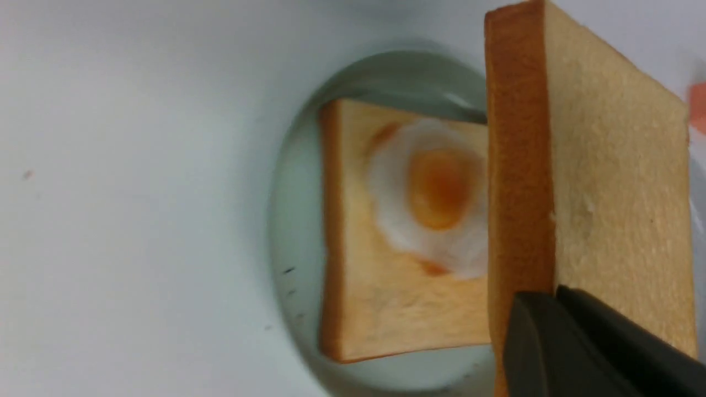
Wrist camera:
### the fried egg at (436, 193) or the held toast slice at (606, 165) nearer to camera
The held toast slice.

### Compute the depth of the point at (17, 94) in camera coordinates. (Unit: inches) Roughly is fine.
~7 in.

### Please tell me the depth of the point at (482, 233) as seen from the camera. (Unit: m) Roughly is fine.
~0.25 m.

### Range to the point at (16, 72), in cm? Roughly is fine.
~18 cm.

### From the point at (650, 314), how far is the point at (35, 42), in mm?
~230 mm.

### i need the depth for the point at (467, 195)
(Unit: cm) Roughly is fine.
~25 cm.

